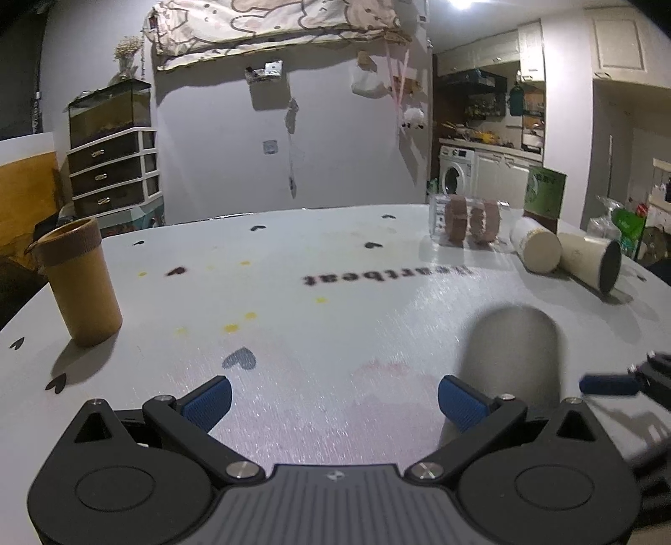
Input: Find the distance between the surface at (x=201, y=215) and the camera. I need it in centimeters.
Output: The surface at (x=201, y=215) sits about 117.0 centimeters away.
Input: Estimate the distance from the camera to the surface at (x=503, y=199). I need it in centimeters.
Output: Its depth is about 212.3 centimeters.
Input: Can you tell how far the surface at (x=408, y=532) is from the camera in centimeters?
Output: Approximately 4.3 centimeters.
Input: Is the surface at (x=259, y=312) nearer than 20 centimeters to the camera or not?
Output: no
